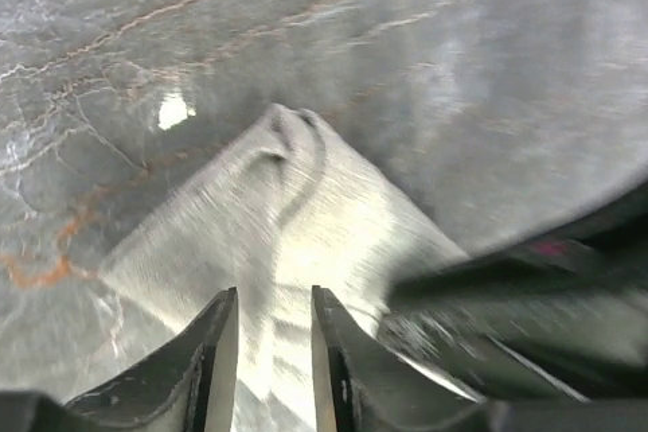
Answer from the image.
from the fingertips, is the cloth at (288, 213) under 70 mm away yes
